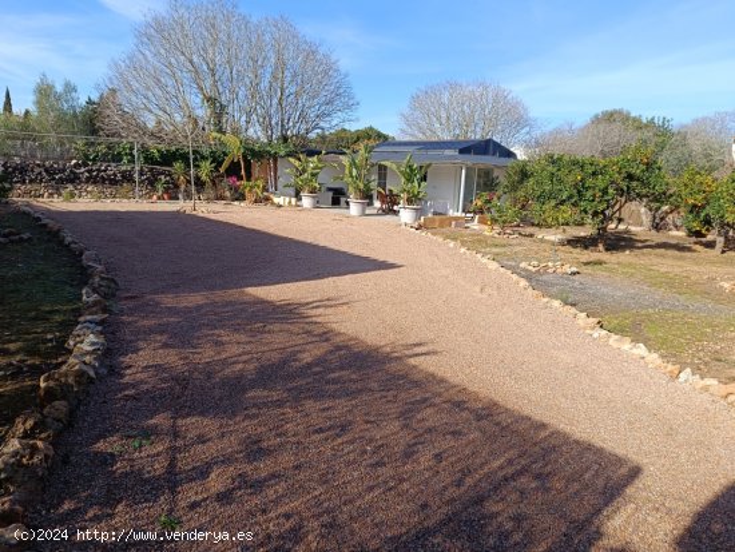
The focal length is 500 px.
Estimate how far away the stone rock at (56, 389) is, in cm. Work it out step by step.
Edges: (54, 369), (53, 402)
Real span ~ 19.8 cm
Span in pixels = sqrt((54 - 53)**2 + (402 - 369)**2) = 33 px
Distance from the camera = focal length * real span / span in pixels = 500 * 19.8 / 33 = 300.0 cm
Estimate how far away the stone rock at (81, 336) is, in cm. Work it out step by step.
Edges: (66, 346), (102, 326)
Real span ~ 34.1 cm
Span in pixels = sqrt((102 - 66)**2 + (346 - 326)**2) = 41 px
Distance from the camera = focal length * real span / span in pixels = 500 * 34.1 / 41 = 415.9 cm
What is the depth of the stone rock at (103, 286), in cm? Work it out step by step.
Edges: (88, 286), (119, 286)
Real span ~ 34.6 cm
Span in pixels = 119 - 88 = 31 px
Distance from the camera = focal length * real span / span in pixels = 500 * 34.6 / 31 = 558.1 cm
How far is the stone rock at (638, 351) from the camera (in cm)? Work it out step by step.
Edges: (629, 346), (648, 354)
Real span ~ 21.1 cm
Span in pixels = sqrt((648 - 629)**2 + (354 - 346)**2) = 21 px
Distance from the camera = focal length * real span / span in pixels = 500 * 21.1 / 21 = 502.4 cm
